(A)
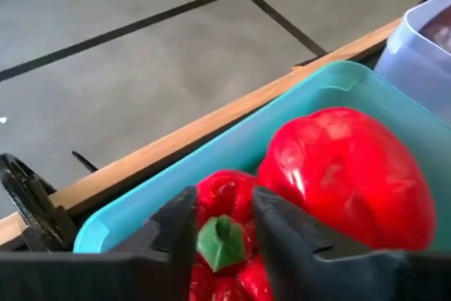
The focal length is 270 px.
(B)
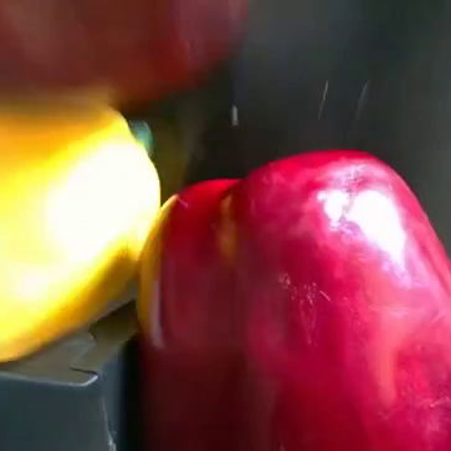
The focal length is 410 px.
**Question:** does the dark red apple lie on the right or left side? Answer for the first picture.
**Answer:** right

